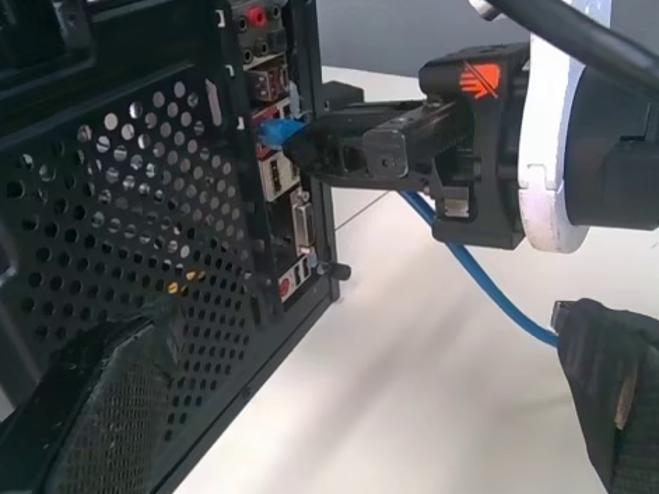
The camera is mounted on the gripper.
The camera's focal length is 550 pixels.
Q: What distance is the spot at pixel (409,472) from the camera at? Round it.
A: About 23 centimetres.
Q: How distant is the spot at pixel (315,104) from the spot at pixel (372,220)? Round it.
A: Roughly 15 centimetres.
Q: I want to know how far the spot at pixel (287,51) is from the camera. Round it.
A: Maybe 24 centimetres.
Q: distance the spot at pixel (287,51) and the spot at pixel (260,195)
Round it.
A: Around 6 centimetres, point to point.
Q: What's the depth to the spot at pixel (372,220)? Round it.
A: It's about 41 centimetres away.
